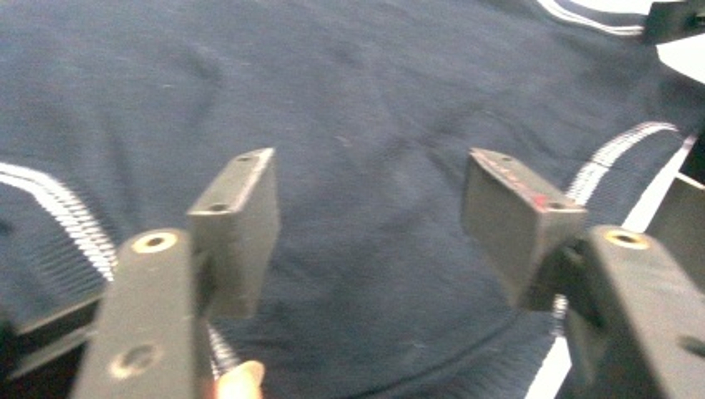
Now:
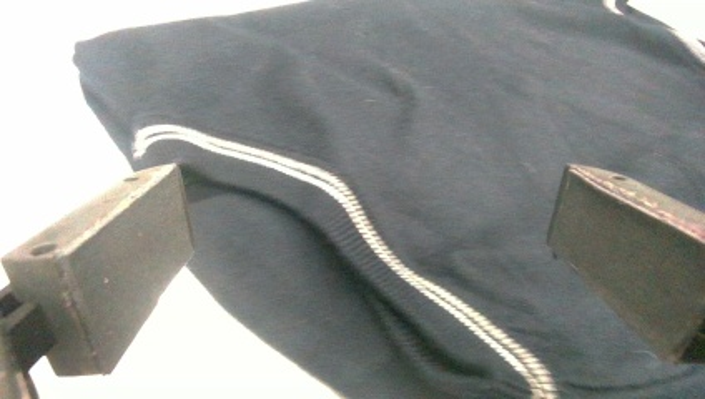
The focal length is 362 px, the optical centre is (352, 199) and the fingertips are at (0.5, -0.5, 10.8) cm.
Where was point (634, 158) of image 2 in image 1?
[461, 119]
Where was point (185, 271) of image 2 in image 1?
out of view
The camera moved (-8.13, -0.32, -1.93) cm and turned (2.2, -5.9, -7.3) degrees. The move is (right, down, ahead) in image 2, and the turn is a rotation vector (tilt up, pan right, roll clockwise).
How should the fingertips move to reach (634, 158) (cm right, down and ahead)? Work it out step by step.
Match in image 1: (461, 119)
Lens distortion: small
Corrected for the turn = (461, 119) rotated by (-2.2, 5.9, 7.3) degrees = (511, 148)
Shift in x = 511 - 634 = -123 px
Pixels from centre = 511 - 352 = 159 px
Depth = (focal length × move right - pixels from centre × move ahead) / shift = (362 × (-8.13) - 159 × (-1.93)) / (-123) = (-2943.06 - (-306.87)) / (-123) = -2636.19 / (-123) = 21.4 cm
Right of the camera ≈ 16.8 cm
Down from the camera ≈ -2.5 cm
From the fingertips = (right, down, depth) - fingertips = (16.8, -2.5, 21.4) - (0.5, -0.5, 10.8) = (16.3, -2.0, 10.6) cm
If I closed now, would that point be between the fingertips? no
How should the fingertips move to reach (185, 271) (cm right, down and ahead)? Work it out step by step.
Match in image 1: out of view, so can't triangulate
Estimated depth ≈ 14.8 cm
Right of the camera = (x - centre x) × depth / focal length = (185 - 352) × 14.8 / 362 = -6.8 cm
Down from the camera = (y - centre y) × depth / focal length = (271 - 199) × 14.8 / 362 = 2.9 cm
From the fingertips = (right, down, depth) - fingertips = (-6.8, 2.9, 14.8) - (0.5, -0.5, 10.8) = (-7.3, 3.4, 4.0) cm
If I closed now, would that point be between the fingertips? no
